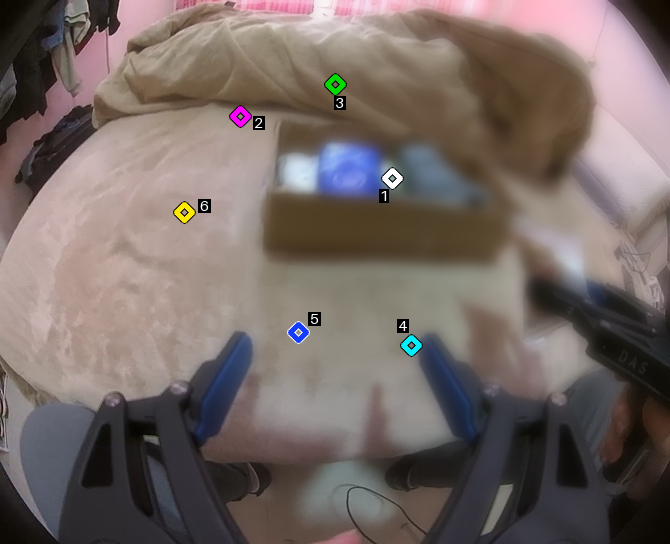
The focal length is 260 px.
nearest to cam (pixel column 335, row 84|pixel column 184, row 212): pixel column 184, row 212
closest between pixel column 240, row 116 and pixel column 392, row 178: pixel column 392, row 178
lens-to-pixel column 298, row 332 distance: 7.1 inches
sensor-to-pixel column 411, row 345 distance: 7.5 inches
